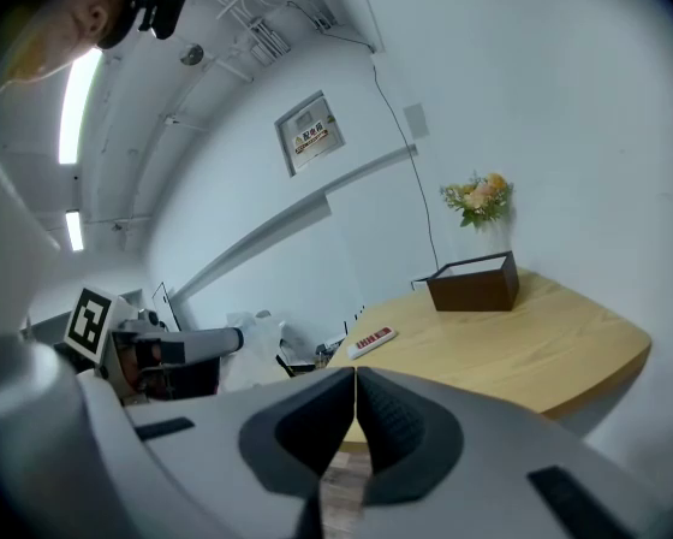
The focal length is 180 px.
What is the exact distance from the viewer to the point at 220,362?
157mm

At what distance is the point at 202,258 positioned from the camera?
6.337 feet

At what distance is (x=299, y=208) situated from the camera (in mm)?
1387

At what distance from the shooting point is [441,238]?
0.970m

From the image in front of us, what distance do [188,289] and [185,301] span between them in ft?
1.045

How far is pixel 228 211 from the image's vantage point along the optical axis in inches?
63.14

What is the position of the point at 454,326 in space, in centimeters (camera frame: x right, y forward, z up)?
(26.1, 34.2, -12.6)

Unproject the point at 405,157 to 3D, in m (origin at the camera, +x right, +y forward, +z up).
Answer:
(0.410, 0.968, 0.694)

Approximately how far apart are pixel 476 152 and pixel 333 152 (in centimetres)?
89.6

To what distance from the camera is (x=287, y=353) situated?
176.0 centimetres

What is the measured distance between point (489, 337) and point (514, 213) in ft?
1.232

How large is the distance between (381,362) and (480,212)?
50.1 centimetres

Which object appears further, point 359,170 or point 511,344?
point 359,170

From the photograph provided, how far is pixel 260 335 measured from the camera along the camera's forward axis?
18.5 centimetres

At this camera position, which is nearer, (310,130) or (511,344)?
(511,344)

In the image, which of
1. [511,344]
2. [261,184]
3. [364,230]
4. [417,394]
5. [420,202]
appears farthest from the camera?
[261,184]

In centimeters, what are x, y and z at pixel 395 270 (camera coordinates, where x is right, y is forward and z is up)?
(38.5, 113.4, -0.2)

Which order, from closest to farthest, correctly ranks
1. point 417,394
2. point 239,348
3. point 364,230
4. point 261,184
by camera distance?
point 417,394 → point 239,348 → point 364,230 → point 261,184

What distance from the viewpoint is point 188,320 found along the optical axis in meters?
2.675

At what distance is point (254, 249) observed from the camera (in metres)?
1.678

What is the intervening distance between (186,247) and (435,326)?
9.407 ft

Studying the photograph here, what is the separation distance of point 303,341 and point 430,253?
4.406ft

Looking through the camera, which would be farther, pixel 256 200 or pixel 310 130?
pixel 256 200
